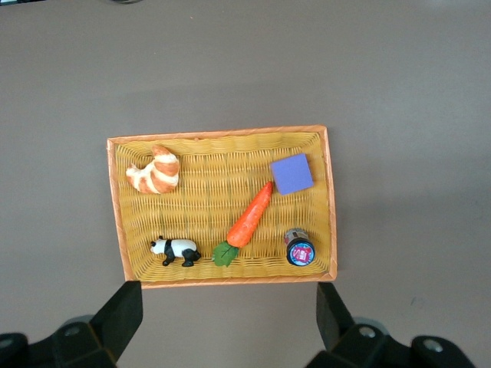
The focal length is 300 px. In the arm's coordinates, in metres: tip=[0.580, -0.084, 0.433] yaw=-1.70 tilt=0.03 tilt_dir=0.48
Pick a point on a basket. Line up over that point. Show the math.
Basket: pixel (224, 162)
Going straight down, the gripper lands at: (247, 206)
Error right in the picture ≈ -0.044 m
Error up in the picture ≈ 0.085 m
Picture right, in the arm's axes = (cos(yaw), sin(yaw)) = (cos(-1.70), sin(-1.70)) = (-0.129, -0.992)
Picture up, in the arm's axes = (-sin(yaw), cos(yaw)) = (0.992, -0.129)
Move = error right × picture right + error up × picture up = -0.044 × (-0.129, -0.992) + 0.085 × (0.992, -0.129) = (0.090, 0.033) m
New position = tip + move = (0.580, -0.084) + (0.090, 0.033) = (0.670, -0.051) m
Distance to move = √(0.090² + 0.033²) = 0.096 m
Already lined up (within 0.02 m)? 0.096 ≥ 0.02, so no
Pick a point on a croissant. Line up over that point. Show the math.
Croissant: pixel (159, 176)
Going straight down, the gripper lands at: (247, 206)
Error right in the picture ≈ -0.160 m
Error up in the picture ≈ 0.061 m
Picture right, in the arm's axes = (cos(yaw), sin(yaw)) = (cos(-1.70), sin(-1.70)) = (-0.129, -0.992)
Picture up, in the arm's axes = (-sin(yaw), cos(yaw)) = (0.992, -0.129)
Move = error right × picture right + error up × picture up = -0.160 × (-0.129, -0.992) + 0.061 × (0.992, -0.129) = (0.081, 0.151) m
New position = tip + move = (0.580, -0.084) + (0.081, 0.151) = (0.661, 0.067) m
Distance to move = √(0.081² + 0.151²) = 0.171 m
Already lined up (within 0.02 m)? 0.171 ≥ 0.02, so no
